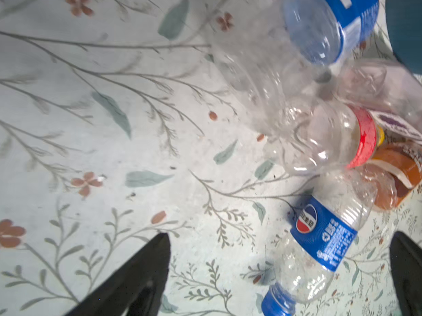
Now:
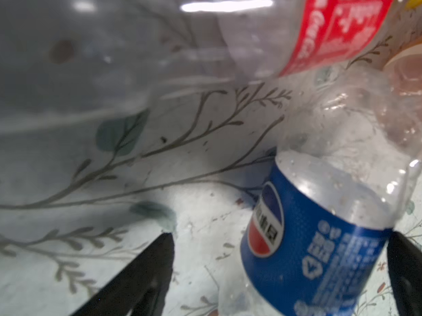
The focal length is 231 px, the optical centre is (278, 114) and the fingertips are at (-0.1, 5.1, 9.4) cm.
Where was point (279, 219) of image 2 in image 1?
[314, 218]
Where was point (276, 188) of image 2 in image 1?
[314, 207]
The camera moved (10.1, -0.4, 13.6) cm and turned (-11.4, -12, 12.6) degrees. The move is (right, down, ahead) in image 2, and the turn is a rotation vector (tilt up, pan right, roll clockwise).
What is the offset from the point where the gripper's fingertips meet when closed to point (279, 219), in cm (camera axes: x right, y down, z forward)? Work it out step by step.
In image 1: (314, 218)
Lens distortion: small
Corrected for the turn = (314, 218) rotated by (11.4, 12, -12.6) degrees = (379, 156)
Disparity in x = 379 - 279 = 100 px
Pixels from centre = 379 - 278 = 101 px
Depth = (focal length * move right - pixels from centre * move ahead) / disparity = (231 * 10.1 - 101 * 13.6) / 100 = (2333.1 - 1373.6) / 100 = 959.5 / 100 = 9.6 cm
Right of the camera ≈ 0.0 cm
Down from the camera ≈ 4.1 cm
Offset = (right, down, depth) - fingertips = (0.0, 4.1, 9.6) - (-0.1, 5.1, 9.4) = (0.1, -1.0, 0.2) cm
If I closed now, would that point be between the fingertips? maybe
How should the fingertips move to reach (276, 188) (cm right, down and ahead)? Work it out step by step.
In image 1: (314, 207)
Lens distortion: small
Corrected for the turn = (314, 207) rotated by (11.4, 12, -12.6) degrees = (377, 146)
Disparity in x = 377 - 276 = 101 px
Pixels from centre = 377 - 278 = 99 px
Depth = (focal length * move right - pixels from centre * move ahead) / disparity = (231 * 10.1 - 99 * 13.6) / 101 = (2333.1 - 1346.4) / 101 = 986.7 / 101 = 9.8 cm
Right of the camera ≈ -0.1 cm
Down from the camera ≈ 2.9 cm
Offset = (right, down, depth) - fingertips = (-0.1, 2.9, 9.8) - (-0.1, 5.1, 9.4) = (0.0, -2.2, 0.4) cm
If I closed now, would that point be between the fingertips? no
